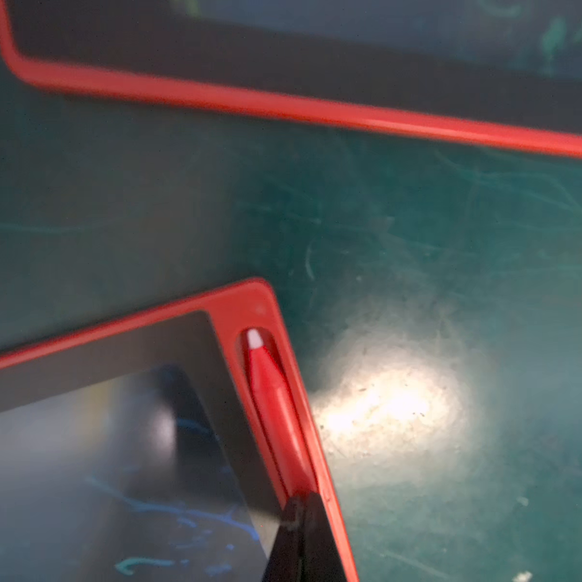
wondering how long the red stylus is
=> approximately 4.6 cm
